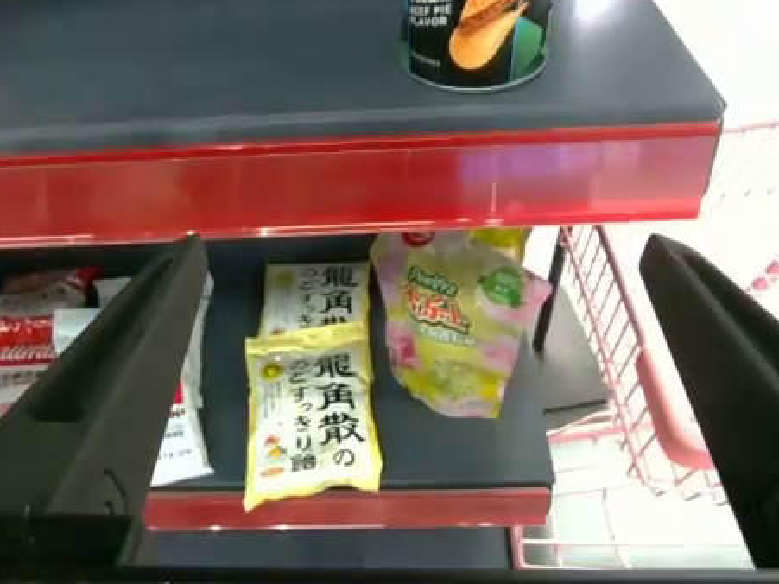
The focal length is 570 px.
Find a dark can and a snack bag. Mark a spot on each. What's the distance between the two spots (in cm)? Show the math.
Dark can: at (477, 7), depth: about 21.7 cm
Snack bag: at (313, 451), depth: about 56.8 cm
Gap across the image: about 29.9 cm
Depth gap = 56.8 - 21.7 = 35.1 cm
Total distance = sqrt(gap across the image^2 + depth gap^2) = sqrt(29.9^2 + 35.1^2) = 46.1 cm
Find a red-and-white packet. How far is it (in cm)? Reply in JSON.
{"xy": [9, 351], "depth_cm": 64.1}
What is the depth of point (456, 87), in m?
0.246
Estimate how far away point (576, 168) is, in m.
0.241
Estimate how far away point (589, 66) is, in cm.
25.3
